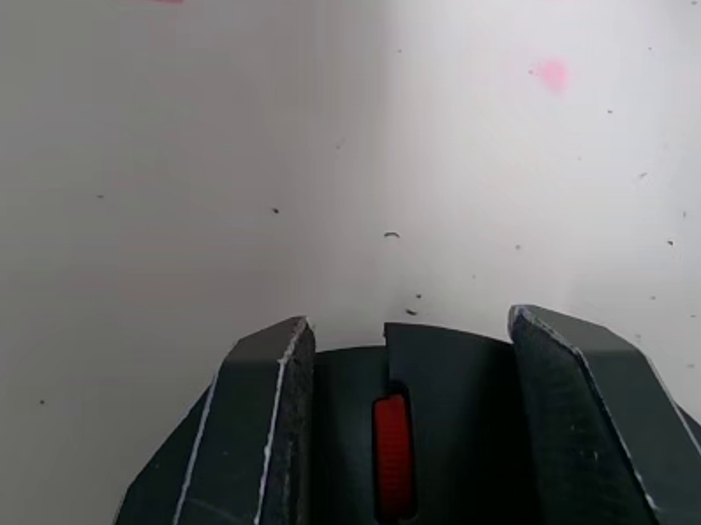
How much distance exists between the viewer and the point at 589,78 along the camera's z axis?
129 millimetres

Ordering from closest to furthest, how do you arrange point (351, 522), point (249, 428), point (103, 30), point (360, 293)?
point (249, 428), point (351, 522), point (360, 293), point (103, 30)

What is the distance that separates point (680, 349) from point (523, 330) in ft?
0.103

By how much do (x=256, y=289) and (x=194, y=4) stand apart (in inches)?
2.44

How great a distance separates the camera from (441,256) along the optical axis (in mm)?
116

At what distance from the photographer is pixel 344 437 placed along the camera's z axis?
0.090m

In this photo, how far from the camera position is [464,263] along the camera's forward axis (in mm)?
115

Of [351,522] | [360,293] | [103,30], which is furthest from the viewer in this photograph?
[103,30]

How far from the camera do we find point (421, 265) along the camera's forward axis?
11.5 centimetres

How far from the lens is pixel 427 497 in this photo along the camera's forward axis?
0.287ft

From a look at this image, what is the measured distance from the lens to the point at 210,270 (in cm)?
11.6

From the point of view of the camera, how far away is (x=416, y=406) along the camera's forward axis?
0.092 m

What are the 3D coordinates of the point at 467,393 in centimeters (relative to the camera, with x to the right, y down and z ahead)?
(1.6, 1.8, 9.4)

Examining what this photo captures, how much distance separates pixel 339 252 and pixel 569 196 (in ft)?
0.135

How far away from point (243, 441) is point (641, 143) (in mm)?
94

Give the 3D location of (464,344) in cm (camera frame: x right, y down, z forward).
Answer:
(1.6, 1.2, 9.9)

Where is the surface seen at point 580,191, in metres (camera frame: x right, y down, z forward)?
(0.040, -0.012, 0.120)

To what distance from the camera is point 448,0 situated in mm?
136

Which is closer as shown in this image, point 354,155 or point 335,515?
point 335,515

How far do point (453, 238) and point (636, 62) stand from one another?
1.99 inches

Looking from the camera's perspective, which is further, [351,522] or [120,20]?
[120,20]

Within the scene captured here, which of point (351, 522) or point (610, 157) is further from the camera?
point (610, 157)

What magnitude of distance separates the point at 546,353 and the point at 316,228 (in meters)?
0.049
